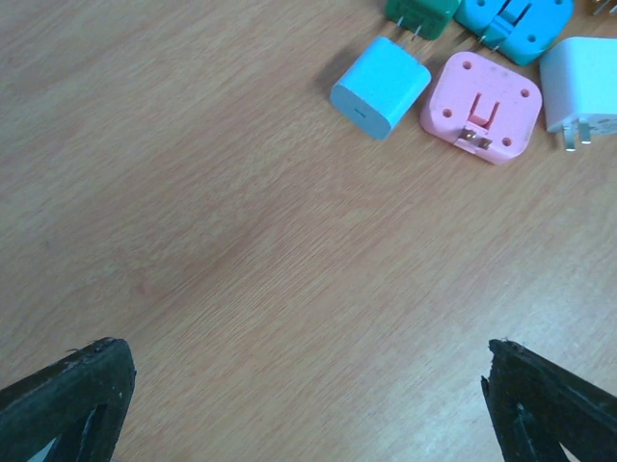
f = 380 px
Please tell me the depth of pixel (493, 304) as seen from the camera.
Roughly 22.3 centimeters.
From this vantage point, how far off is pixel (243, 440)?
Roughly 19.9 centimeters.
Does pixel (69, 136) lie beyond 8.9 centimeters of the camera?
yes
Work out how far pixel (562, 359) is from the camera's viewpoint.
Close to 22.1 centimeters.
